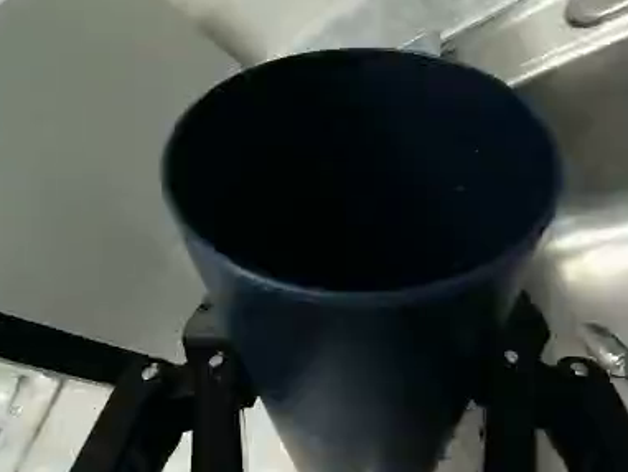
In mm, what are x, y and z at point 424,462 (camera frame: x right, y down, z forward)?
(35, 71, 129)

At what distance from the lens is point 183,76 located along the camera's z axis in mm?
438

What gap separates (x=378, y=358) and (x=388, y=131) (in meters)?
0.077

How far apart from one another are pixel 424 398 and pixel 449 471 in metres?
0.249

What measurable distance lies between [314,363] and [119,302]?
337 millimetres

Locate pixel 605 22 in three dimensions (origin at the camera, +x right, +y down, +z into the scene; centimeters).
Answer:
(22.4, -16.3, 26.0)

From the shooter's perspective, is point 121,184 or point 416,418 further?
point 121,184

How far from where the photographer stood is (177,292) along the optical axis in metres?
0.405

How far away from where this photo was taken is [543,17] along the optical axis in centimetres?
31.2

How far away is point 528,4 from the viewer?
334 millimetres

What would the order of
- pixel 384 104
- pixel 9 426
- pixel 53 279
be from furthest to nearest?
pixel 9 426 → pixel 53 279 → pixel 384 104

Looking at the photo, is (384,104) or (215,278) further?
(384,104)

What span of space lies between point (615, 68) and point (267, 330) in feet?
1.124

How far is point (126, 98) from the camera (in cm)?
39.2

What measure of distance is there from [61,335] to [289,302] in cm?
33.9

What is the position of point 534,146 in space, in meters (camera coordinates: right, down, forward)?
(0.052, -0.021, 0.086)

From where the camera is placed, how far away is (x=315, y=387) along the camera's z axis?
87 mm

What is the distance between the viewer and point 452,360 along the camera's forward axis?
0.081 m

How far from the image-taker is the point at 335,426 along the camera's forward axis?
100 millimetres

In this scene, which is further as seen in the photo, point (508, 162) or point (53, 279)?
point (53, 279)

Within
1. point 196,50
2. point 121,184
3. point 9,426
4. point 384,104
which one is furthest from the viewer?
point 9,426

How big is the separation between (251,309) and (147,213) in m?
0.353

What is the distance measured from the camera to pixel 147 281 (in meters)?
0.388
